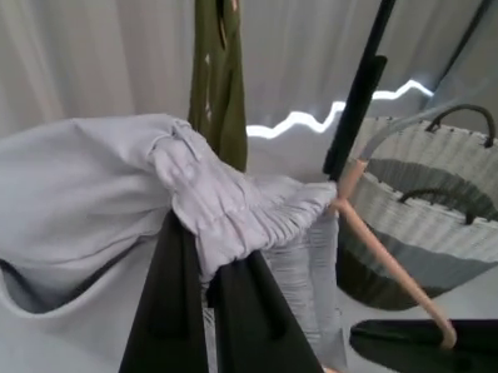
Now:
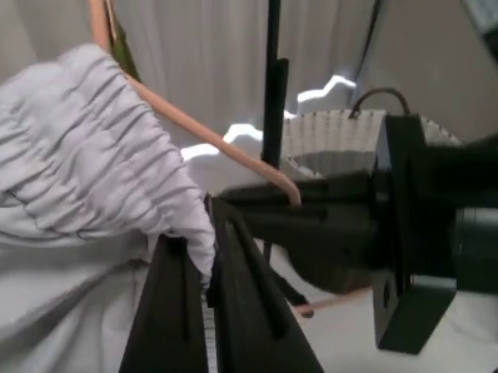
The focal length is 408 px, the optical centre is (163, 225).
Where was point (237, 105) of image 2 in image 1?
[302, 95]
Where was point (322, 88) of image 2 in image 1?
[394, 90]
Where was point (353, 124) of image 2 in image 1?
[429, 137]
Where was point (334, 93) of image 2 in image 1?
[406, 97]
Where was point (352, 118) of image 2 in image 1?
[429, 131]
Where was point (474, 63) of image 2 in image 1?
out of view
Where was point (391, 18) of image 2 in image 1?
[491, 29]
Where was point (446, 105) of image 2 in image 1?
out of view
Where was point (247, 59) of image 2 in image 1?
[325, 47]
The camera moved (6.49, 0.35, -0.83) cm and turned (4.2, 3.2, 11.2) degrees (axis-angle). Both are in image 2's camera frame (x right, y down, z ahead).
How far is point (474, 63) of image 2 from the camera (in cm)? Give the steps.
Match in image 1: out of view, so can't triangulate
Depth: about 141.7 cm
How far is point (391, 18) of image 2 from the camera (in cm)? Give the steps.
Match in image 1: (491, 29)
Lens distortion: too large to triangulate
Depth: about 164.6 cm
